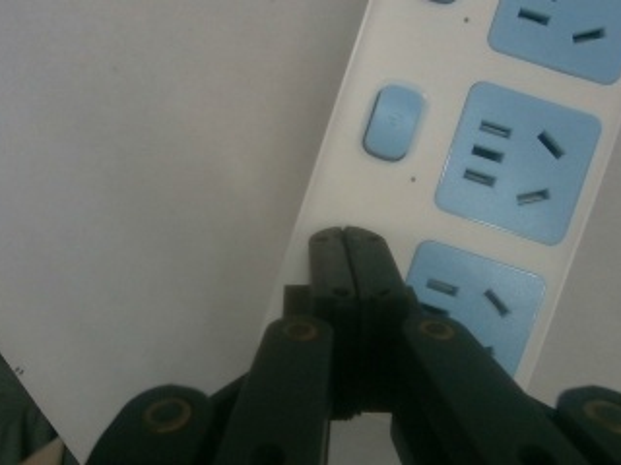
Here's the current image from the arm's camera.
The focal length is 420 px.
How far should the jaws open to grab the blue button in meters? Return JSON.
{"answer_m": 0.011}

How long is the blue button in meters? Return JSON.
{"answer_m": 0.018}

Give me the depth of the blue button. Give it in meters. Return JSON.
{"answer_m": 0.105}

